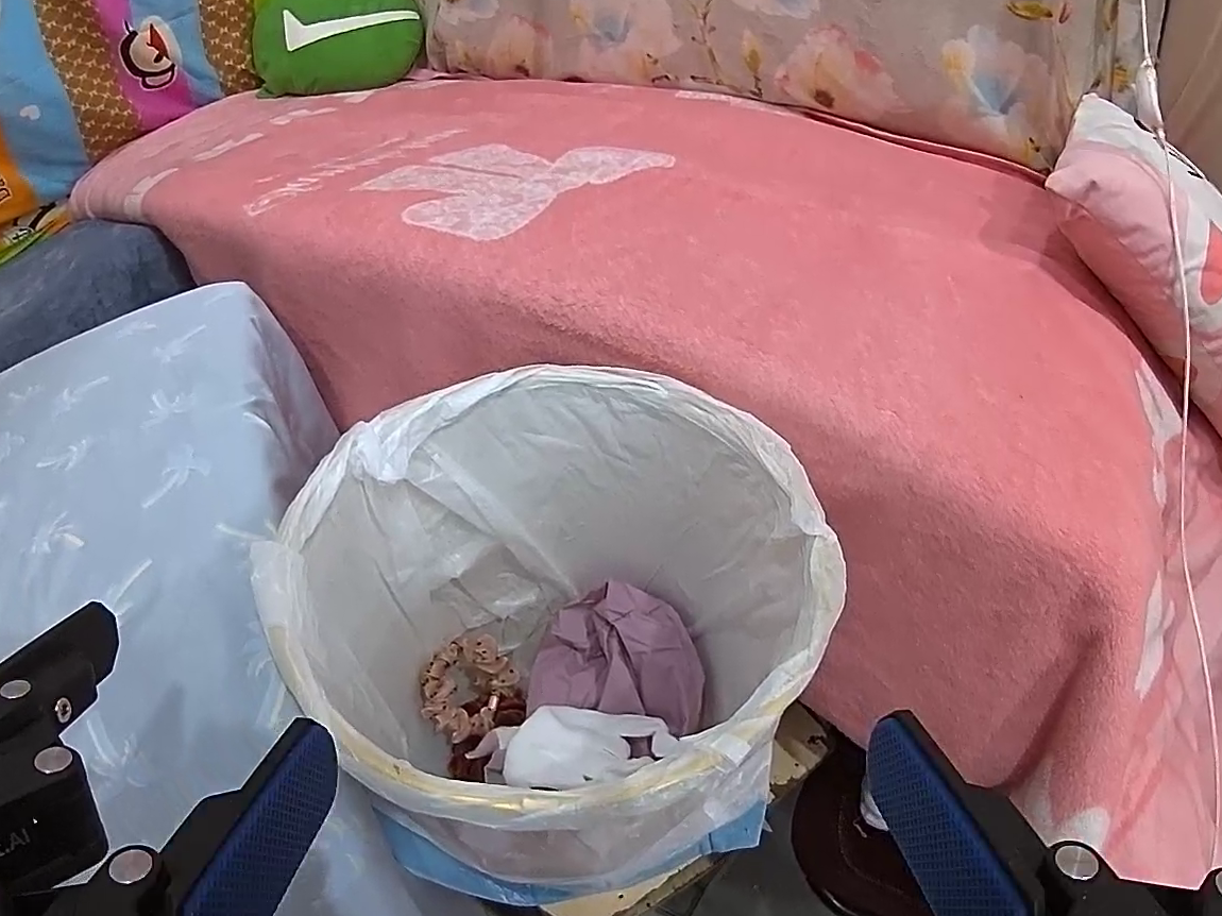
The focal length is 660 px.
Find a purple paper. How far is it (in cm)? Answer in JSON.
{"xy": [618, 654], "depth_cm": 41.5}
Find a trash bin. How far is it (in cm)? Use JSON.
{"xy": [471, 509], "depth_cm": 38.5}
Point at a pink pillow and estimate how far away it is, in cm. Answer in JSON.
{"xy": [1108, 179], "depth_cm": 34.5}
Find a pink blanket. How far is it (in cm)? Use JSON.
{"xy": [984, 427], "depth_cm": 30.7}
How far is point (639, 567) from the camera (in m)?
0.434
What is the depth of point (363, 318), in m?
0.479
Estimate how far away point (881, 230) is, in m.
0.466
